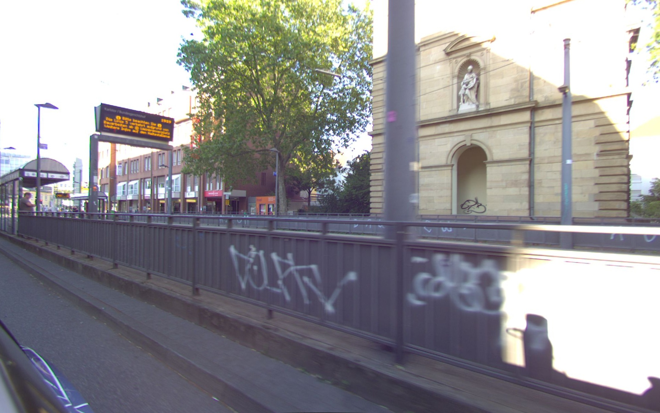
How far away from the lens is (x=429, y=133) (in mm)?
19376

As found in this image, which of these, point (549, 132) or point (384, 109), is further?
point (549, 132)

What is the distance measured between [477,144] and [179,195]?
4036cm

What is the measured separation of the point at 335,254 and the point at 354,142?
651 inches

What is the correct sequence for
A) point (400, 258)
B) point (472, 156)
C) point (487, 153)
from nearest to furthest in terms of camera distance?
point (400, 258) < point (487, 153) < point (472, 156)

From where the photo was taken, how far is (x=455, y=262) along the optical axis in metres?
9.33

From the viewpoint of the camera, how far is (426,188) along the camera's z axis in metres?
19.4

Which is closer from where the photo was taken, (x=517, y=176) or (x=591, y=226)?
(x=591, y=226)

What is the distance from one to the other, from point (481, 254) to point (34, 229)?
44.8ft

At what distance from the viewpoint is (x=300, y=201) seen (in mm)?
49790

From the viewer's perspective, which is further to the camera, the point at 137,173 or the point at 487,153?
the point at 137,173

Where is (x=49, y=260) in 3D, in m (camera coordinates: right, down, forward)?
(-6.96, 1.35, 8.66)

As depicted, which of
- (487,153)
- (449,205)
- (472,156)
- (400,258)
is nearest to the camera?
(400,258)

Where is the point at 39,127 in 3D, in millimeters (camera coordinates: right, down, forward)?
(-9647, -2539, 11582)

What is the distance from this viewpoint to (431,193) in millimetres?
19227

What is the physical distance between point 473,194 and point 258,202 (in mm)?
25821

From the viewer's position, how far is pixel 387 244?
12206mm

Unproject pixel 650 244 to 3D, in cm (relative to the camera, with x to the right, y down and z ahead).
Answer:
(888, 103, 935)

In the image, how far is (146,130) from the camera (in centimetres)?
818

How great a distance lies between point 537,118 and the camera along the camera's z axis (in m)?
16.1

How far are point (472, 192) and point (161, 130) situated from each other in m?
18.3

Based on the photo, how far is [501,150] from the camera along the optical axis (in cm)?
1689

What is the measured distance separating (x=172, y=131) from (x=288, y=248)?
19.4ft
